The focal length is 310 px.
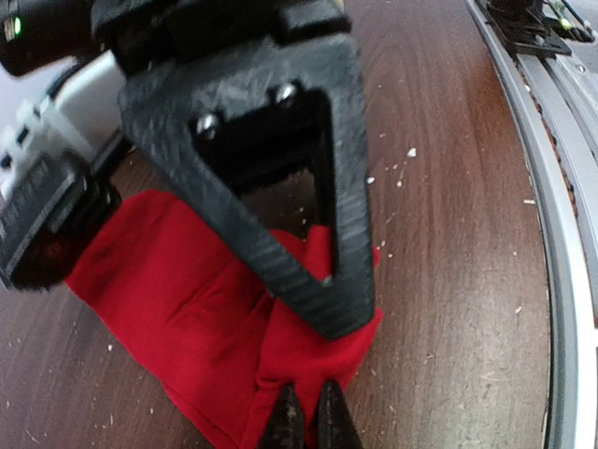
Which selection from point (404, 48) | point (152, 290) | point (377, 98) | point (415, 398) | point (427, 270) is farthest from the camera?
point (404, 48)

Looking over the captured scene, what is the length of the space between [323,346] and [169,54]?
0.090m

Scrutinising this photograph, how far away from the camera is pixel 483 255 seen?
12.0 cm

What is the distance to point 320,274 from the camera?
81 mm

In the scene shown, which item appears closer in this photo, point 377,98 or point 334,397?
point 334,397

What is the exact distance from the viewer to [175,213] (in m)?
0.169

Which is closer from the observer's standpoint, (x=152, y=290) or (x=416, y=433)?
(x=416, y=433)

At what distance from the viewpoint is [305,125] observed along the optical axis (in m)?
0.084

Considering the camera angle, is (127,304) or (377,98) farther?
(377,98)

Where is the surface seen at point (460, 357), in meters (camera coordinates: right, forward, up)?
(0.056, 0.100, -0.046)

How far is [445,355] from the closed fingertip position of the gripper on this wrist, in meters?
0.051

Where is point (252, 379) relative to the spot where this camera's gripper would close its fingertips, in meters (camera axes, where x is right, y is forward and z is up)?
(-0.022, 0.016, -0.003)

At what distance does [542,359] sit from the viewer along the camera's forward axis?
0.090 meters

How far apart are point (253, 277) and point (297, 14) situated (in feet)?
0.345

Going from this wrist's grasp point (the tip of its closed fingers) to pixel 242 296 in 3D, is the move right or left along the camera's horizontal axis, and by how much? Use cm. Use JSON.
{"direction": "left", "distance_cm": 2.9}

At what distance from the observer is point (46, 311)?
0.532 ft

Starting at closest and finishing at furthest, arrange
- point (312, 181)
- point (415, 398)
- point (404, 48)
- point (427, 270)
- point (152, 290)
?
point (415, 398) < point (427, 270) < point (152, 290) < point (312, 181) < point (404, 48)

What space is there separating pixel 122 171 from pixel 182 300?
15.6cm

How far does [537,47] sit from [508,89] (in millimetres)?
83

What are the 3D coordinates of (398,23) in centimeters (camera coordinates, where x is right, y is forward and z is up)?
(9.9, 28.1, 22.8)

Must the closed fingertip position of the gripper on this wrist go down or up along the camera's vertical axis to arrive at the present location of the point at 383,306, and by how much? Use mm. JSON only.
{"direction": "up", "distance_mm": 23}

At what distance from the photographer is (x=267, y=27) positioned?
6.7 centimetres

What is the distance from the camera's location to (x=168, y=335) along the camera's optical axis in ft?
0.422

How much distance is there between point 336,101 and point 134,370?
0.472 feet

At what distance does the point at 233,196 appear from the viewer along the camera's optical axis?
0.234 ft

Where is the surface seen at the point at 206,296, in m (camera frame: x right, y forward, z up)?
(-0.046, 0.136, -0.029)

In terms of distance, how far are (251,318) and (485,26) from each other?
35.3cm
